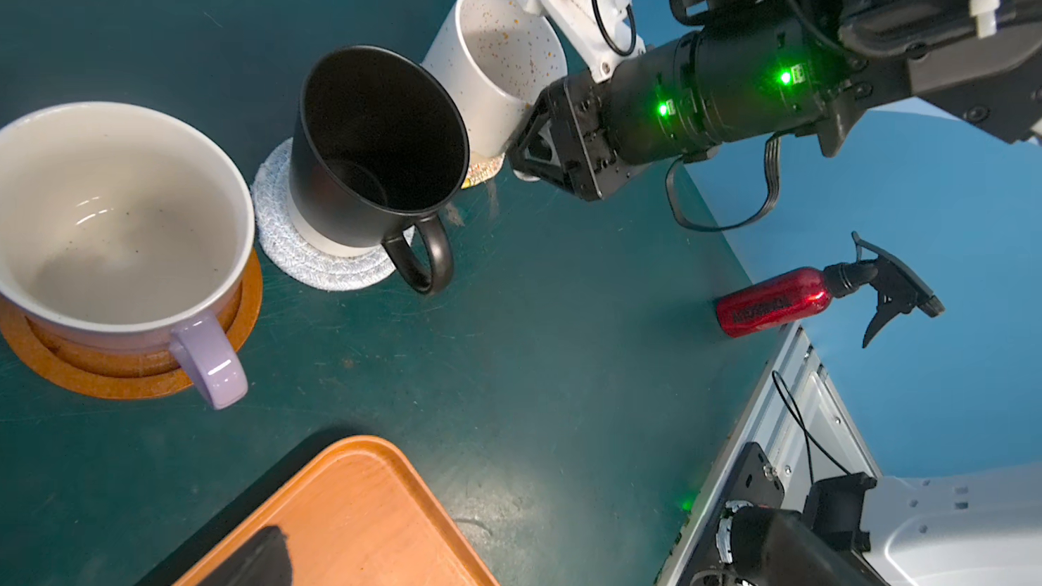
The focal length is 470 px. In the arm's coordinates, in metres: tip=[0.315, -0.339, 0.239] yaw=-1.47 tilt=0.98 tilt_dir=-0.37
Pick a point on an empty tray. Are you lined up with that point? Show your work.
Empty tray: pixel (357, 534)
Spot straight below the gripper: (299, 493)
Offset right in the picture ≈ 0.035 m
Offset up in the picture ≈ -0.022 m
Picture right, in the arm's axes = (cos(yaw), sin(yaw)) = (cos(-1.47), sin(-1.47)) = (0.101, -0.995)
Picture up, in the arm's axes = (-sin(yaw), cos(yaw)) = (0.995, 0.101)
Move = offset right * picture right + offset up * picture up = 0.035 * (0.101, -0.995) + (-0.022) * (0.995, 0.101) = (-0.018, -0.037) m
Target = tip + move = (0.315, -0.339) + (-0.018, -0.037) = (0.297, -0.376) m
Distance to move = sqrt((-0.018)^2 + (-0.037)^2) = 0.041 m
Lined up (within 0.02 m)? 0.041 >= 0.02, so no
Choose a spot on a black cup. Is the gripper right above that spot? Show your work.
Black cup: pixel (372, 147)
Spot straight below the gripper: (299, 493)
Offset right in the picture ≈ 0.006 m
Offset up in the picture ≈ 0.191 m
Picture right, in the arm's axes = (cos(yaw), sin(yaw)) = (cos(-1.47), sin(-1.47)) = (0.101, -0.995)
Picture up, in the arm's axes = (-sin(yaw), cos(yaw)) = (0.995, 0.101)
Move = offset right * picture right + offset up * picture up = 0.006 * (0.101, -0.995) + 0.191 * (0.995, 0.101) = (0.191, 0.013) m
Target = tip + move = (0.315, -0.339) + (0.191, 0.013) = (0.506, -0.326) m
Distance to move = sqrt(0.191^2 + 0.013^2) = 0.191 m
Lined up (within 0.02 m)? 0.191 >= 0.02, so no
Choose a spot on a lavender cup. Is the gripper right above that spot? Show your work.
Lavender cup: pixel (108, 221)
Spot straight below the gripper: (299, 493)
Offset right in the picture ≈ -0.110 m
Offset up in the picture ≈ 0.119 m
Picture right, in the arm's axes = (cos(yaw), sin(yaw)) = (cos(-1.47), sin(-1.47)) = (0.101, -0.995)
Picture up, in the arm's axes = (-sin(yaw), cos(yaw)) = (0.995, 0.101)
Move = offset right * picture right + offset up * picture up = -0.110 * (0.101, -0.995) + 0.119 * (0.995, 0.101) = (0.107, 0.121) m
Target = tip + move = (0.315, -0.339) + (0.107, 0.121) = (0.422, -0.218) m
Distance to move = sqrt(0.107^2 + 0.121^2) = 0.162 m
Lined up (within 0.02 m)? 0.162 >= 0.02, so no
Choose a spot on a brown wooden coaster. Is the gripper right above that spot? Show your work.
Brown wooden coaster: pixel (101, 374)
Spot straight below the gripper: (299, 493)
Offset right in the picture ≈ -0.097 m
Offset up in the picture ≈ 0.052 m
Picture right, in the arm's axes = (cos(yaw), sin(yaw)) = (cos(-1.47), sin(-1.47)) = (0.101, -0.995)
Picture up, in the arm's axes = (-sin(yaw), cos(yaw)) = (0.995, 0.101)
Move = offset right * picture right + offset up * picture up = -0.097 * (0.101, -0.995) + 0.052 * (0.995, 0.101) = (0.042, 0.102) m
Target = tip + move = (0.315, -0.339) + (0.042, 0.102) = (0.357, -0.237) m
Distance to move = sqrt(0.042^2 + 0.102^2) = 0.110 m
Lined up (within 0.02 m)? 0.110 >= 0.02, so no
